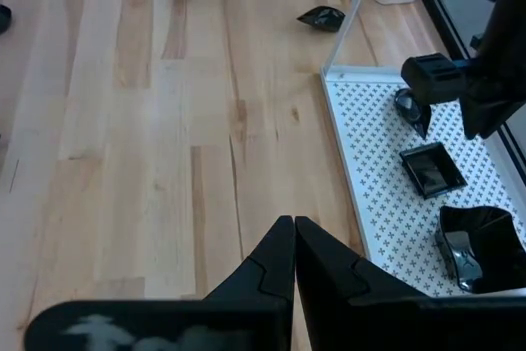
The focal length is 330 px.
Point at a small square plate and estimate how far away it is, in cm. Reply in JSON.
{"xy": [432, 167], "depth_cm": 39.0}
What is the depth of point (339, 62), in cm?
46.0
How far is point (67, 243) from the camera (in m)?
0.289
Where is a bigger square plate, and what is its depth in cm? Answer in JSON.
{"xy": [480, 248], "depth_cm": 34.5}
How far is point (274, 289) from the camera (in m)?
0.061
